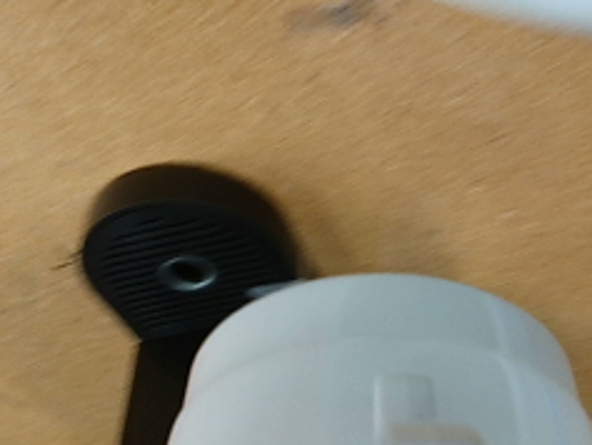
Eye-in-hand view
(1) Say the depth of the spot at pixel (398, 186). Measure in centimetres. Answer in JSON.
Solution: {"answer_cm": 42.0}
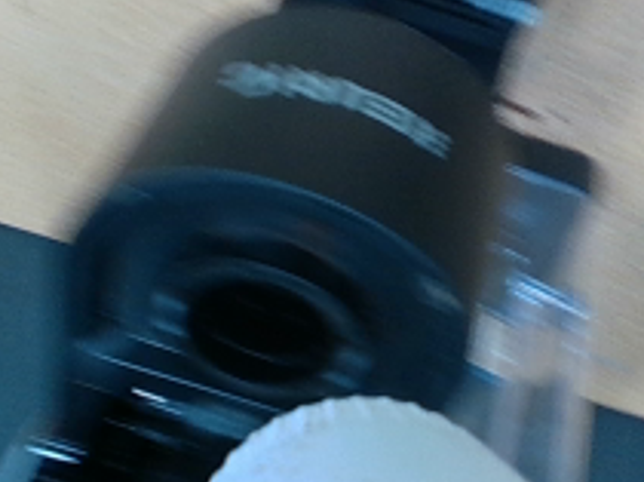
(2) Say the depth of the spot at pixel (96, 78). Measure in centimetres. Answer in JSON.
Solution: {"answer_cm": 57.2}
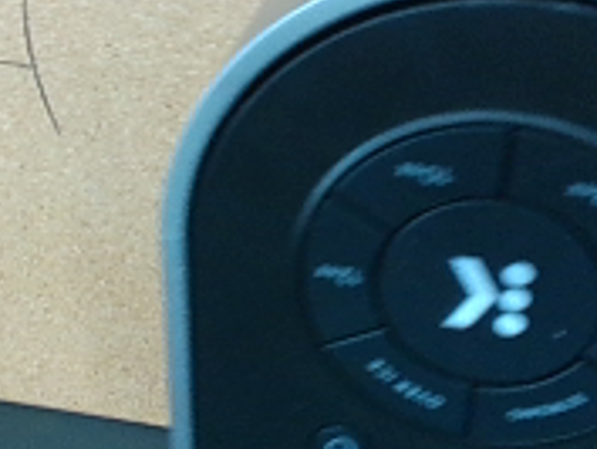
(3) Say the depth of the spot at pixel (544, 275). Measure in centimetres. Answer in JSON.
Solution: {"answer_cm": 17.9}
